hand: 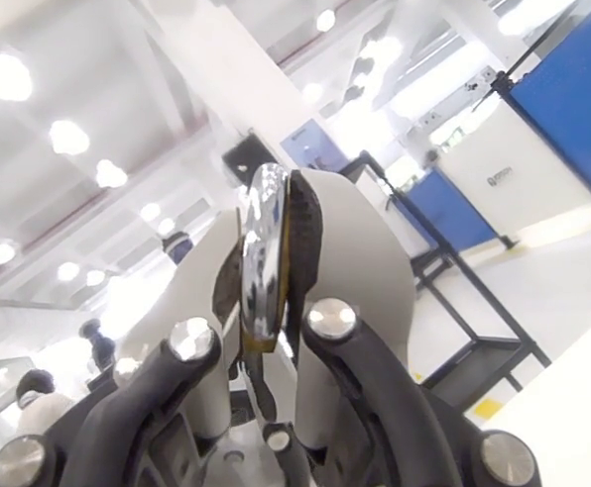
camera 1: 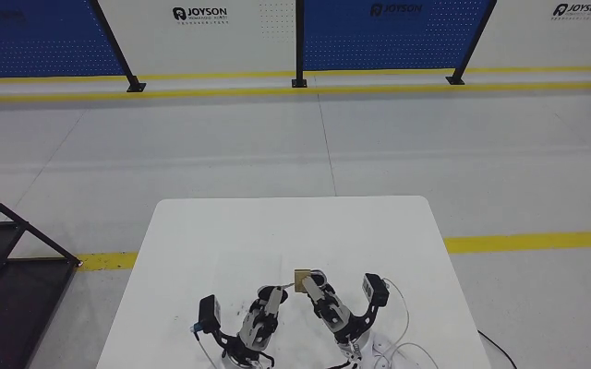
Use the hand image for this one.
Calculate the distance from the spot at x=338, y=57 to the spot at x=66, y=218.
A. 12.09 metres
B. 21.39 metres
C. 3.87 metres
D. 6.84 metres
C. 3.87 metres
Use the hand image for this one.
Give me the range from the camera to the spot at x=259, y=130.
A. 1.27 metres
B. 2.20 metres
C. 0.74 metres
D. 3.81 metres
D. 3.81 metres
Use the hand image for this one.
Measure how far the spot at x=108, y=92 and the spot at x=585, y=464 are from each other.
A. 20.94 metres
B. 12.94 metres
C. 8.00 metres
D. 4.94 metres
D. 4.94 metres
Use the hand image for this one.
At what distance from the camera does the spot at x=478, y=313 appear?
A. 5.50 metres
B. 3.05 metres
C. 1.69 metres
B. 3.05 metres
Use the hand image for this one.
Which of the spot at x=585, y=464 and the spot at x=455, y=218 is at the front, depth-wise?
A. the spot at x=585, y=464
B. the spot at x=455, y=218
A. the spot at x=585, y=464
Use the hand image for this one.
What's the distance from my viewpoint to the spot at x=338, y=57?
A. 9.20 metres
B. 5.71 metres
B. 5.71 metres
